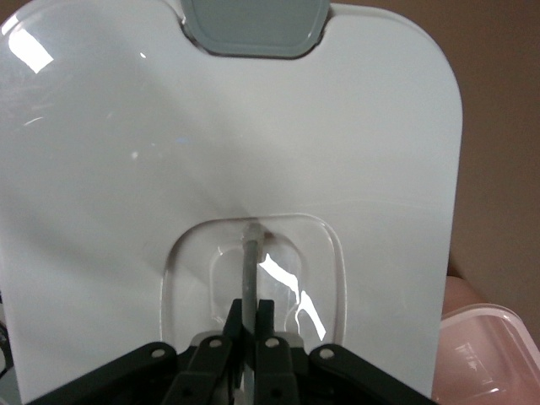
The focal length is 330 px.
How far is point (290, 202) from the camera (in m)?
0.20
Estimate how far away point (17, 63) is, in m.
0.15
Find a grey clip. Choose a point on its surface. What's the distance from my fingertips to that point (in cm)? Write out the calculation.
Where the fingertips would meet: pixel (252, 329), depth ≈ 16.4 cm
Grey clip: pixel (263, 29), depth ≈ 16.1 cm
Forward = object depth − fingertip depth = 16.1 − 16.4 = -0.3 cm
Right of the fingertips ≈ 0.6 cm
Down from the fingertips ≈ -15.0 cm
Total distance = √(forward² + right² + down²) = √((-0.3)² + 0.6² + (-15.0)²) = 15.0 cm
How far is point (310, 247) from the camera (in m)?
0.21
